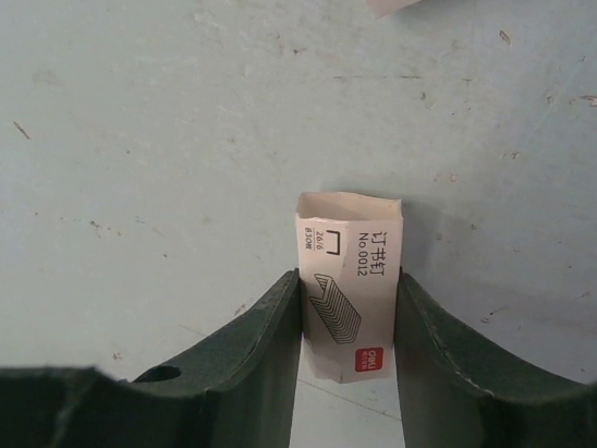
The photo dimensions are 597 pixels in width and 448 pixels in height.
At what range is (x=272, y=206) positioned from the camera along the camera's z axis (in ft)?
0.504

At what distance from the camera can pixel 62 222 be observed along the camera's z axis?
17.9cm

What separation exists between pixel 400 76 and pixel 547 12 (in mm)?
40

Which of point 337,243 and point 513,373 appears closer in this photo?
point 513,373

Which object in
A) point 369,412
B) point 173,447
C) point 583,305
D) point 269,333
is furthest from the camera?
point 369,412

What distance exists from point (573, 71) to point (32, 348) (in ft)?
0.744

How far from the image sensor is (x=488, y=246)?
13.9 cm

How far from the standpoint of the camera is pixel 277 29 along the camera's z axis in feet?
0.432

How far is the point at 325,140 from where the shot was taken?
14.0 cm

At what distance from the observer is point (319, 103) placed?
0.136m

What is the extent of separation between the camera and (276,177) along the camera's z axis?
0.489 ft

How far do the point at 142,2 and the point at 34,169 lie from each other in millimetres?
72

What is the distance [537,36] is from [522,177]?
1.48 inches

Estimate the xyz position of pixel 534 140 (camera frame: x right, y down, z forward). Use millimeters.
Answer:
(65, -23, 124)

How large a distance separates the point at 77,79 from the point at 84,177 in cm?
3.3

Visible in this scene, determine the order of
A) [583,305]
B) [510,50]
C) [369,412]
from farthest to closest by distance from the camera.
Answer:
1. [369,412]
2. [583,305]
3. [510,50]

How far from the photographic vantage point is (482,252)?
14.0 cm

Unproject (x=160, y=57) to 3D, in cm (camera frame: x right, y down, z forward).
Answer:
(-4.0, -4.9, 14.4)

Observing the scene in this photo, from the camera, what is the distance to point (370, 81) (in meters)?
0.130

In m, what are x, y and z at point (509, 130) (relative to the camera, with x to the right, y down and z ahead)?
(0.058, -0.026, 0.124)

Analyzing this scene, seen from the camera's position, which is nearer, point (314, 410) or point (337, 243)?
point (337, 243)

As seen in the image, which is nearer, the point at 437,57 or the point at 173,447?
the point at 173,447

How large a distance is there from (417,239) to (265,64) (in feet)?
0.226
